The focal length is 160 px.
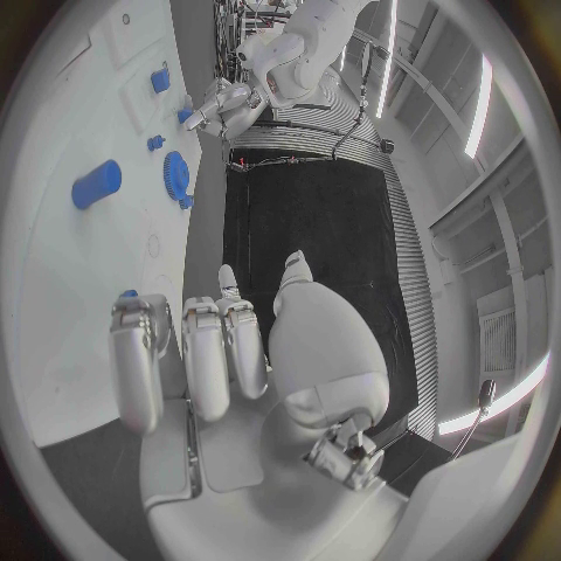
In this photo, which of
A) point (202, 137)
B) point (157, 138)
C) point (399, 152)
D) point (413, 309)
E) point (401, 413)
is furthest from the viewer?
point (399, 152)

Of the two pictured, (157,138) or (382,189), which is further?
(382,189)

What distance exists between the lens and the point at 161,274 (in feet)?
0.59

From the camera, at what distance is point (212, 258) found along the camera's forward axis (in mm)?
458

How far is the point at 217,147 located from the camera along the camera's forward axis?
47.9 centimetres

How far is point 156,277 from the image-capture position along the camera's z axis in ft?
0.55

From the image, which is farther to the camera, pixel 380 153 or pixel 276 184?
pixel 380 153

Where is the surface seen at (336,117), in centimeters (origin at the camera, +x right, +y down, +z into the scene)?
(69.5, -151.4, 137.6)

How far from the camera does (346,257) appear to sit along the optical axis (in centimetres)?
102.9

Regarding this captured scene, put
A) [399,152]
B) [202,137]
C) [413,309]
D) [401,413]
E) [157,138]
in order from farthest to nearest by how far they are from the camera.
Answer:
1. [399,152]
2. [413,309]
3. [401,413]
4. [202,137]
5. [157,138]

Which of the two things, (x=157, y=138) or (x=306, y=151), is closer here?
(x=157, y=138)

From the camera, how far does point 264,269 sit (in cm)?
93.6

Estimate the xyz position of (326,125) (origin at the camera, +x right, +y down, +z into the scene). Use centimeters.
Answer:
(53.7, -131.6, 131.6)

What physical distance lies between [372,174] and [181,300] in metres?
1.57

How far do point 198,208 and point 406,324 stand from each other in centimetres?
155.6

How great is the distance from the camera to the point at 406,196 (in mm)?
1302

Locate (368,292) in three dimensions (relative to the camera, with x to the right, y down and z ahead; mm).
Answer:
(676, 72, 1034)

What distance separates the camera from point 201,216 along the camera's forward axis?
35.7cm

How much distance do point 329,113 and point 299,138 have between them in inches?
32.62

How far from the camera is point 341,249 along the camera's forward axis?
1.03m

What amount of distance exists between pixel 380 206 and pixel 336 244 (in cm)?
59.0

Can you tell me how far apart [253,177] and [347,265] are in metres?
0.81

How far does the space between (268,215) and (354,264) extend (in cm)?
65.7
